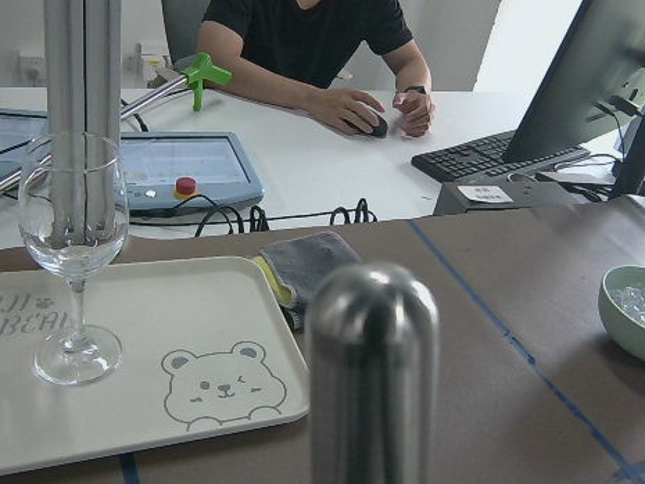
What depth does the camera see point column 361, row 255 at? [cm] 75.9 centimetres
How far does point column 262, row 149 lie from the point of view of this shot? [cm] 118.3 centimetres
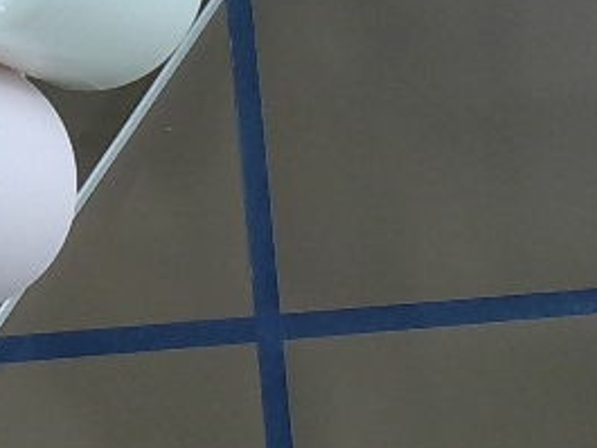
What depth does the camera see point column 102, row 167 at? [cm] 39.4 centimetres
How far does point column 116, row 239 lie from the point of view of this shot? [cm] 39.3 centimetres
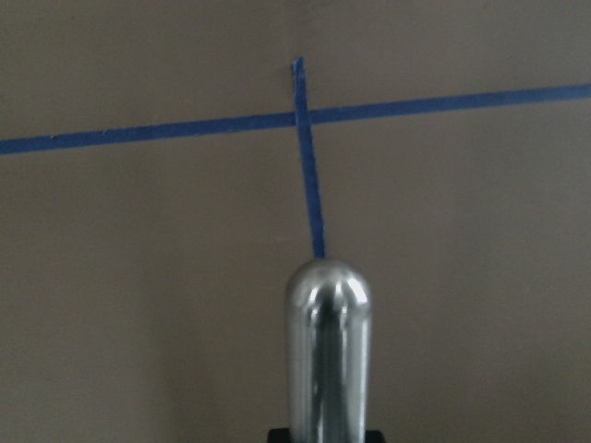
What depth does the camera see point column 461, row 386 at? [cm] 29.7 centimetres
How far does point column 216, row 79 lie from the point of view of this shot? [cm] 26.3 centimetres
